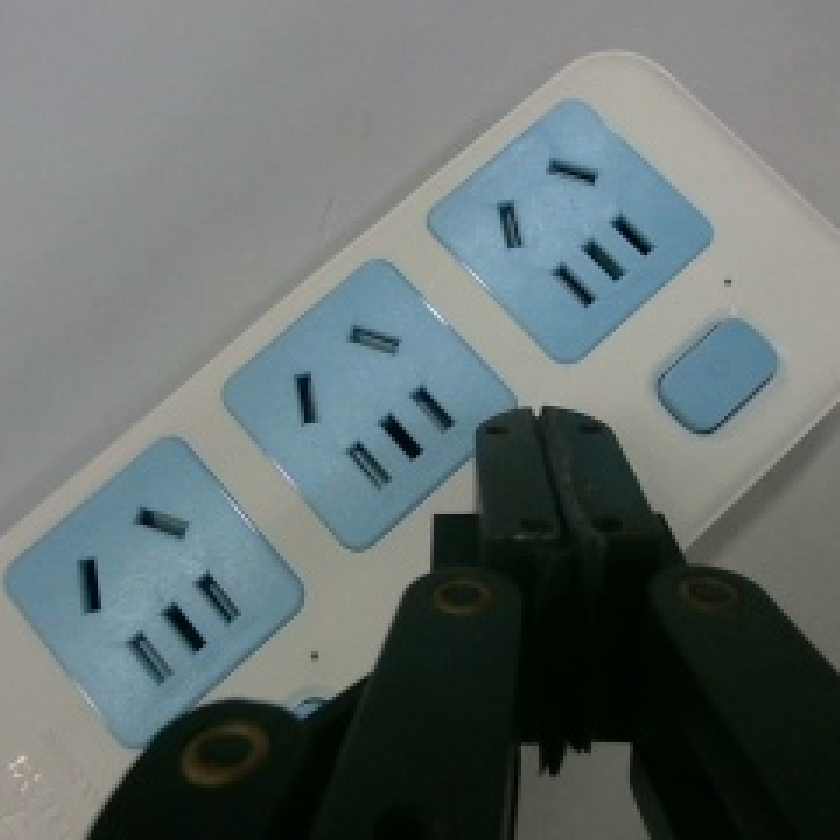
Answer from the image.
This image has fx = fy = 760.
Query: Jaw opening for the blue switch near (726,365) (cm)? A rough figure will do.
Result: 1
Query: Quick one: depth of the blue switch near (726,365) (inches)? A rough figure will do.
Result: 5
